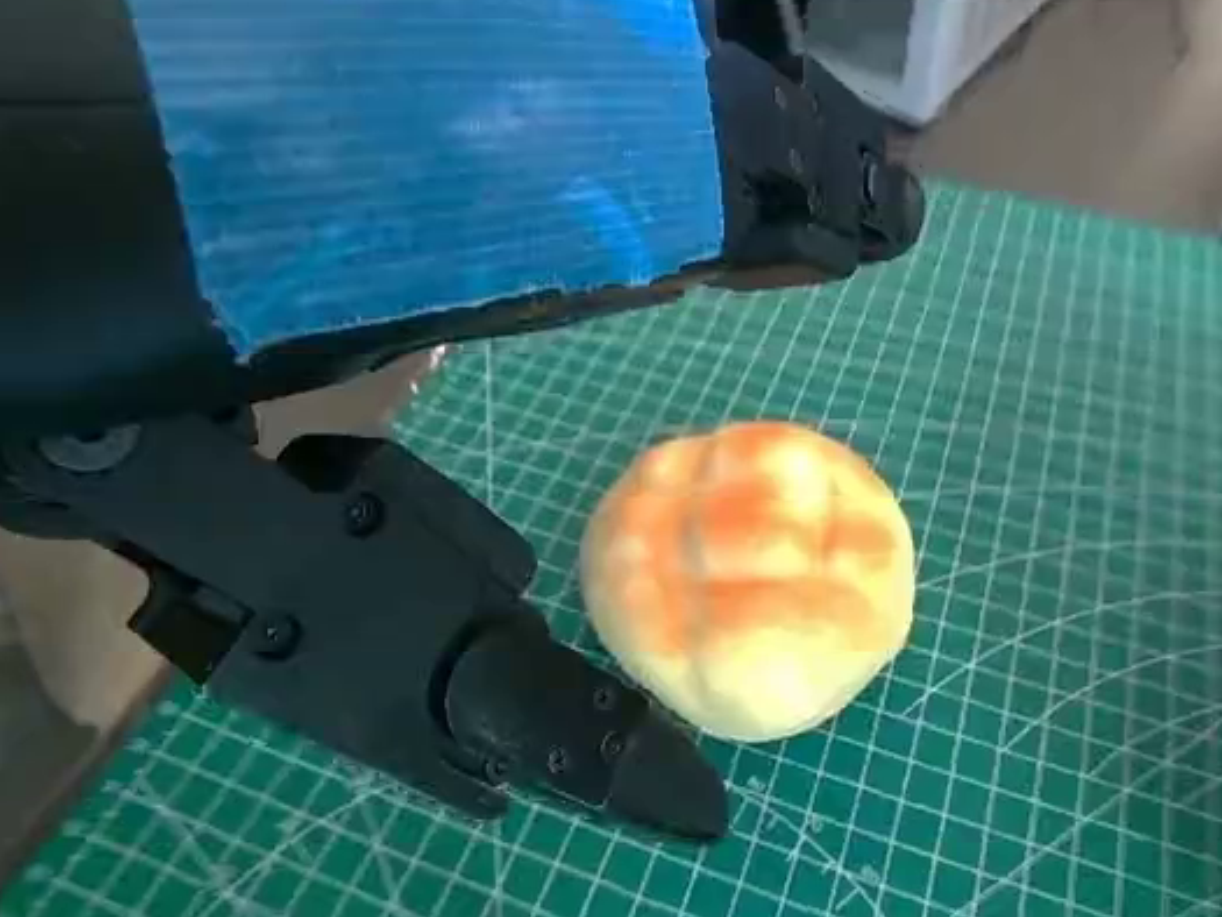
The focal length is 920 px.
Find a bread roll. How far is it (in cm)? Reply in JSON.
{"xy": [746, 566], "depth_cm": 19.5}
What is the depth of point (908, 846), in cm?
20.3
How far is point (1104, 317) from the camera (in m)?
0.323
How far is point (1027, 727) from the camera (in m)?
0.221
